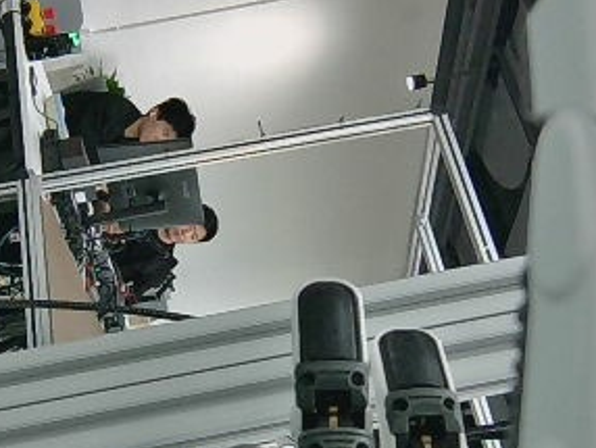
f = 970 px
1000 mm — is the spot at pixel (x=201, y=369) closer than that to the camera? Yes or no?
Yes.
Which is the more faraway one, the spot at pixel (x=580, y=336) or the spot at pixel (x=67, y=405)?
That would be the spot at pixel (x=67, y=405).
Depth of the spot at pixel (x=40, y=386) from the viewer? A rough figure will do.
Around 464 mm.
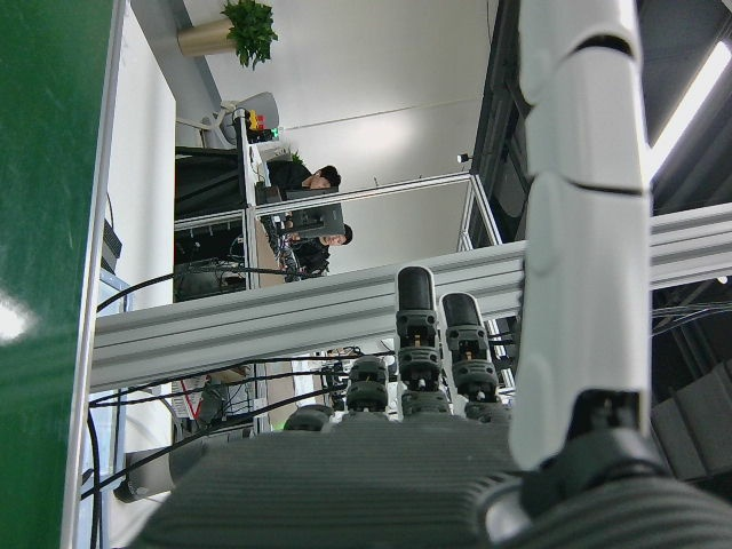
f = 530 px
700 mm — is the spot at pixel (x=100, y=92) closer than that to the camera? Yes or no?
Yes.
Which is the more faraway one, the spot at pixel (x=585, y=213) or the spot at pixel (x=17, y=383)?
That would be the spot at pixel (x=17, y=383).
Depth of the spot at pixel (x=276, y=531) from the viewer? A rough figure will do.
Around 73 mm.
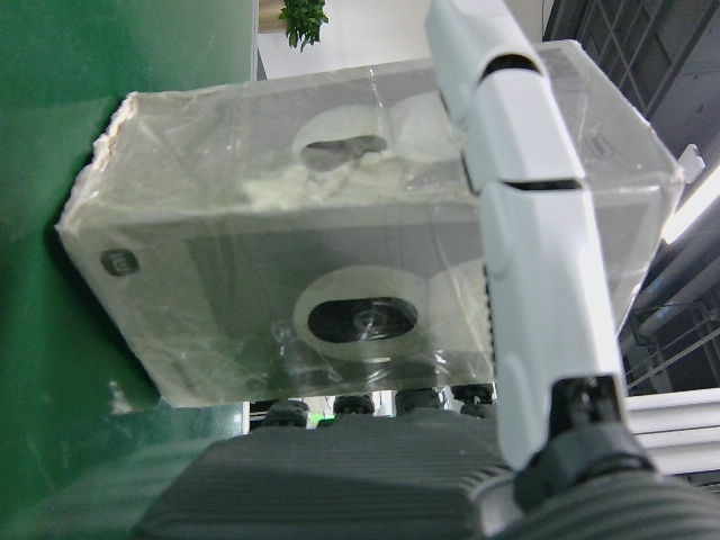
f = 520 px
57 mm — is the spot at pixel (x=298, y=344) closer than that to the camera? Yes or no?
No.
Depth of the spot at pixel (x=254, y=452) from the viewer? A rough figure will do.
Around 94 mm.
